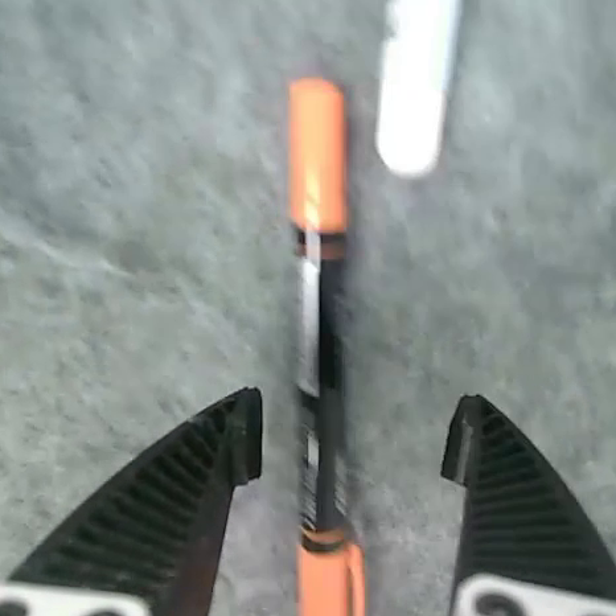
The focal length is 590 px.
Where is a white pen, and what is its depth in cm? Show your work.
Pixel: (417, 74)
Edges: (379, 80), (450, 88)
Size in the image = sqrt((450 - 379)**2 + (88 - 80)**2) = 71 px
Actual size ~ 1.5 cm
Distance = focal length * actual size / size in the image = 590 * 1.5 / 71 = 12.5 cm
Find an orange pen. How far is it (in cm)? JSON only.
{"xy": [313, 259], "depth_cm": 12.5}
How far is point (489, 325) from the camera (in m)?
0.138
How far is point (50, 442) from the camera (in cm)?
14.1
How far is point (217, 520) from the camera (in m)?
0.103
